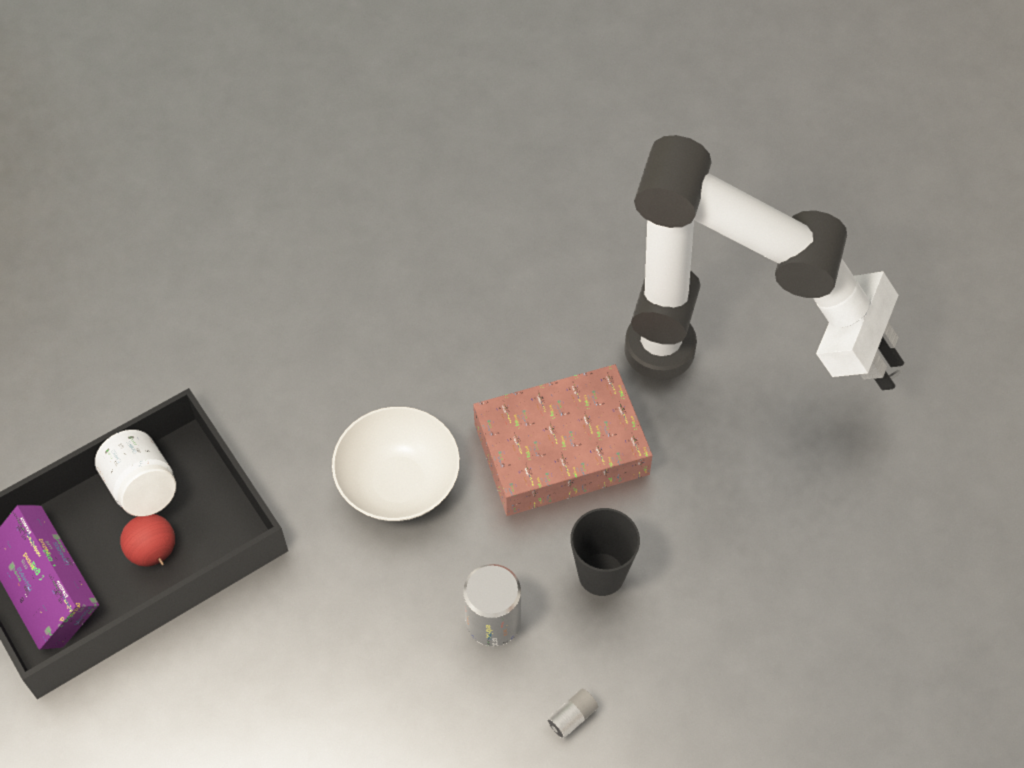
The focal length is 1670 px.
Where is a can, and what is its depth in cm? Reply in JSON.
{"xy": [492, 604], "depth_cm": 213.3}
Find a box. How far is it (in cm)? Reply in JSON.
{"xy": [42, 578], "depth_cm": 219.3}
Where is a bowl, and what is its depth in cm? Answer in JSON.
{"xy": [395, 463], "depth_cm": 235.4}
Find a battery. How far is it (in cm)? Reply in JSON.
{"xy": [572, 713], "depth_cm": 214.1}
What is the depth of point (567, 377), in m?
2.426
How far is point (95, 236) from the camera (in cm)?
255.5
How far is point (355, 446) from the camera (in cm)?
233.9
